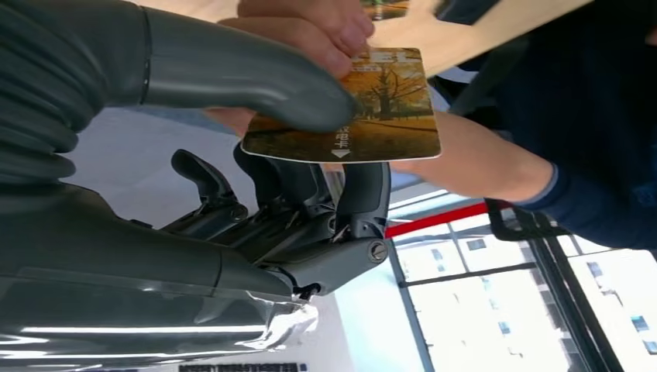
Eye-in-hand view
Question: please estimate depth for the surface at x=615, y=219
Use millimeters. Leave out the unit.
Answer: 427

